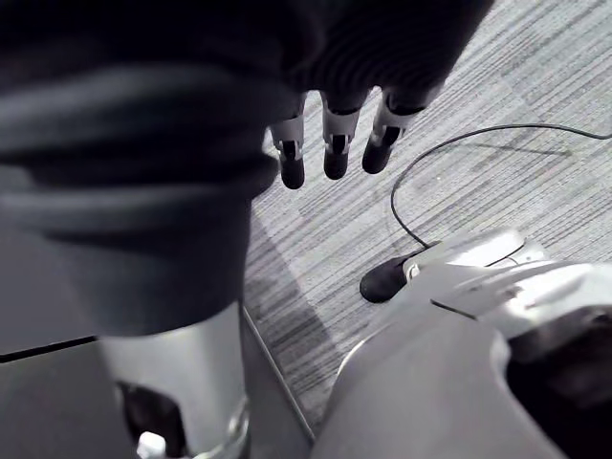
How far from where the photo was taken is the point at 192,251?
0.07m

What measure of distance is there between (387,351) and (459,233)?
0.51m

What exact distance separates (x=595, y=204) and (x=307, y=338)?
1.859 feet

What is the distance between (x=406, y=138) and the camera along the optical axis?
592mm

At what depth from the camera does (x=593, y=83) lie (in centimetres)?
48.6

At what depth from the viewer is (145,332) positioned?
0.08m

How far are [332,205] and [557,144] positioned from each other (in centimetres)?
40.7

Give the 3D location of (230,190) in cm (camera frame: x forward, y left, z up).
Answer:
(6.4, 1.5, 1.1)

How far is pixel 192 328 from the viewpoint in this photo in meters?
0.09

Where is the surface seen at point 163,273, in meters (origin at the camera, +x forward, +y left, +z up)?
(0.073, 0.034, -0.008)

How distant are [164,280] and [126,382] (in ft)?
0.13

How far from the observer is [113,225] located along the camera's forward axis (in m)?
0.06

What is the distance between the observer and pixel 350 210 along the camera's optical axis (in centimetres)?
62.0

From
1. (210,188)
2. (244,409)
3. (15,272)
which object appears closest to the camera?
(210,188)

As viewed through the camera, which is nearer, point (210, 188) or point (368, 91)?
point (210, 188)

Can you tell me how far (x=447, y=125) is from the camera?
0.57 m

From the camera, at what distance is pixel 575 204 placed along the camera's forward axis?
48.6 cm

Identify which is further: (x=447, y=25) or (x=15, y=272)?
(x=15, y=272)

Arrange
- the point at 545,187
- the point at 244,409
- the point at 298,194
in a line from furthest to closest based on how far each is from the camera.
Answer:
the point at 298,194 → the point at 545,187 → the point at 244,409

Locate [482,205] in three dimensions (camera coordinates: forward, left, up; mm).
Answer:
(534, -340, 64)

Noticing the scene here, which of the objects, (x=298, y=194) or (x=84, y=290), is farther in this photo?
(x=298, y=194)

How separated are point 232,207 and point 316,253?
22.60 inches

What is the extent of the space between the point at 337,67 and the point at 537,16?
0.73 meters
